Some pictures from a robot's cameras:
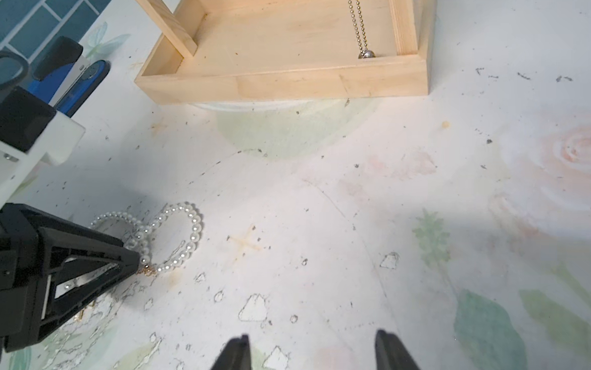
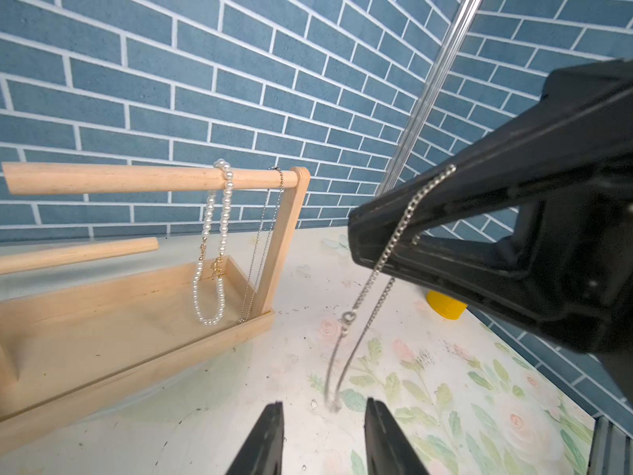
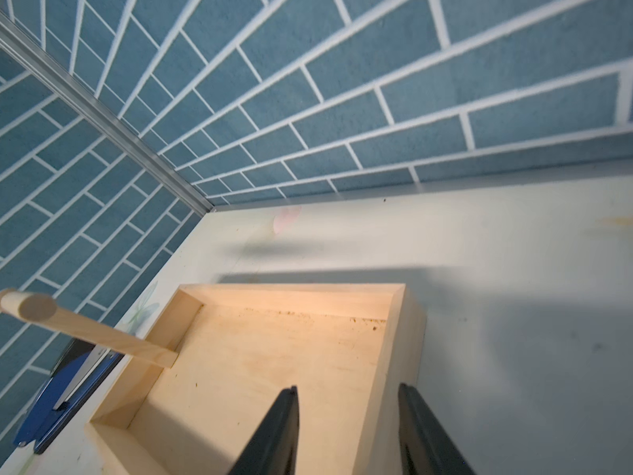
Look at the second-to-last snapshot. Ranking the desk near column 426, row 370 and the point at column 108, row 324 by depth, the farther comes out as the desk near column 426, row 370.
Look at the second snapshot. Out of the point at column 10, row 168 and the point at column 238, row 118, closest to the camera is the point at column 10, row 168.
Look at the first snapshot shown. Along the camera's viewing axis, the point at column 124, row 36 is fifty-one centimetres out.
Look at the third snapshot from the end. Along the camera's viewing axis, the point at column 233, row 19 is forty-two centimetres out.
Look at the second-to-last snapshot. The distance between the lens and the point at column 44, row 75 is thirty-five centimetres.
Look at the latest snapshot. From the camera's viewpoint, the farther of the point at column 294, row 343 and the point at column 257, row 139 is the point at column 257, row 139.
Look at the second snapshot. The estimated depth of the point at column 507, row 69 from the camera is sixty-four centimetres.
